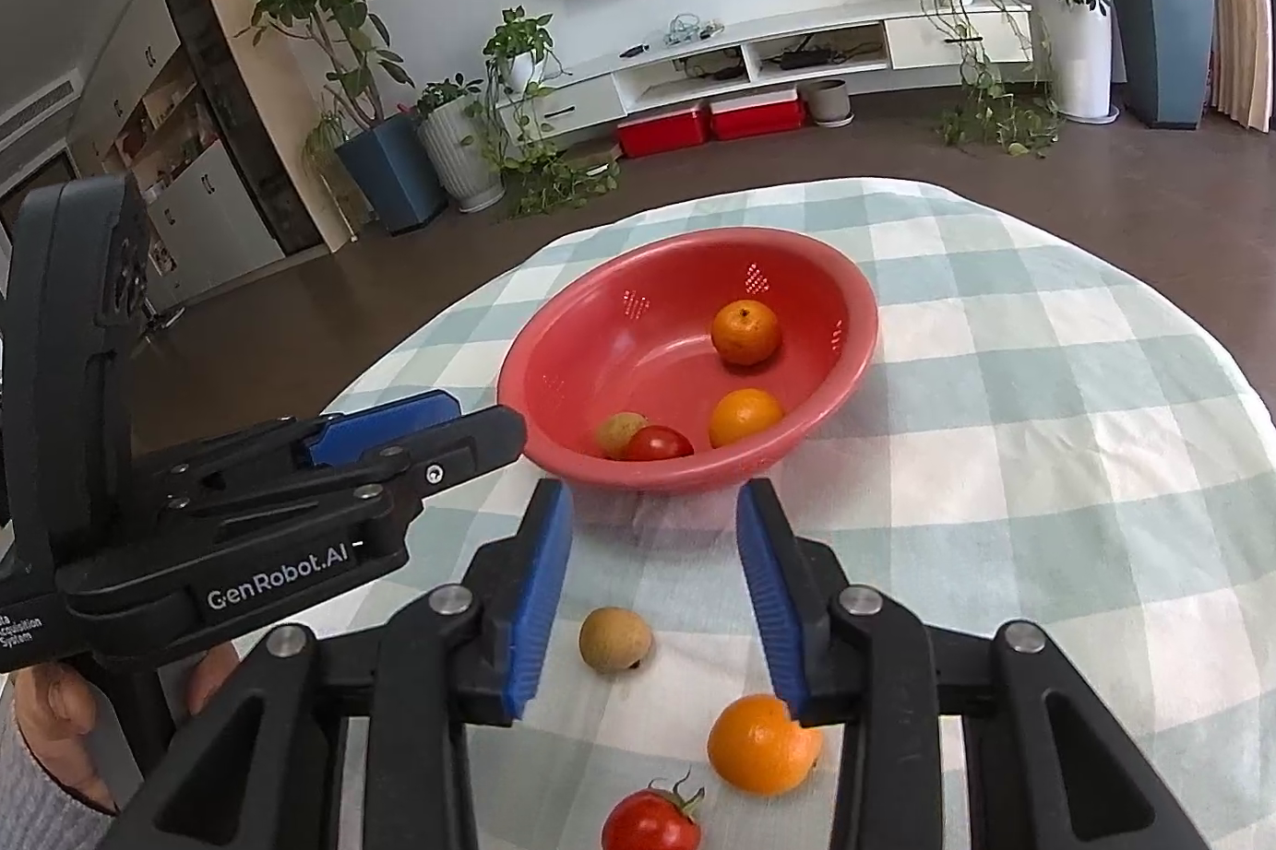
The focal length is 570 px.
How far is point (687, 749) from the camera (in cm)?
17.2
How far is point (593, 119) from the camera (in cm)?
202.6
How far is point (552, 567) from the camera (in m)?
0.10
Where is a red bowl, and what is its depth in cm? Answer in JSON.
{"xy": [626, 337], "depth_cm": 36.1}
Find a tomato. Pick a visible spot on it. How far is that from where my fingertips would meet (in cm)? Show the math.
Where the fingertips would meet: pixel (656, 507), depth ≈ 12.9 cm
Tomato: pixel (651, 442), depth ≈ 26.6 cm
Ahead = object depth - fingertip depth = 26.6 - 12.9 = 13.7 cm
Right of the fingertips ≈ -0.1 cm
Down from the fingertips ≈ 0.6 cm
Straight-line distance = √(ahead² + right² + down²) = √(13.7² + (-0.1)² + 0.6²) = 13.7 cm
